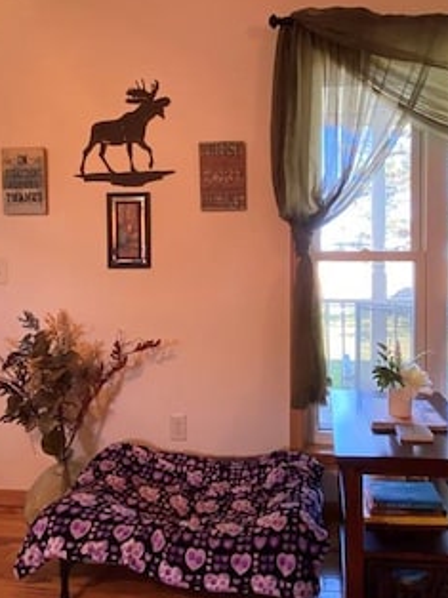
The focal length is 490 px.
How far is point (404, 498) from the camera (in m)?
1.431
